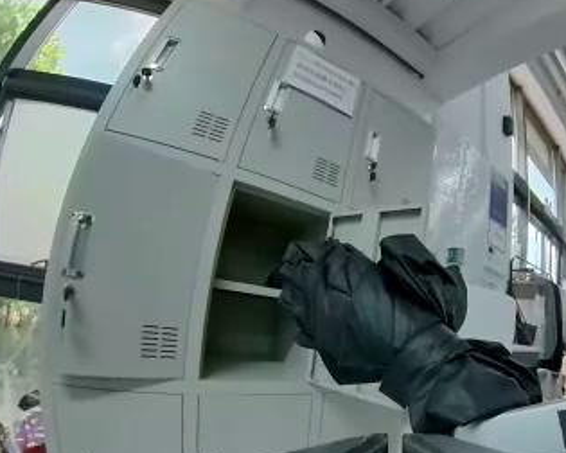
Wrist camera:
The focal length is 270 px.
Work out how much farther pixel 302,72 lies from the camera than pixel 214,146 does. Use cm. 11.5 centimetres
Work out how much farther pixel 460,67 lies from the camera than pixel 405,160 does. Use cm. 59.8 centimetres
Work out how much farther pixel 250,204 lies from the camera than pixel 164,308 does. Use cm. 23.6 centimetres
What's the depth of pixel 424,139 in this frame? Use cm. 86.9 centimetres
Give the 3D distance separating pixel 460,67 and pixel 405,160. Use cm. 120.4 centimetres
Estimate the distance that separates pixel 302,72 and pixel 250,204. Use cm. 37.6 centimetres
If I drew a straight line from pixel 424,139 to pixel 164,308, how long would it be? Use cm. 90.8 centimetres
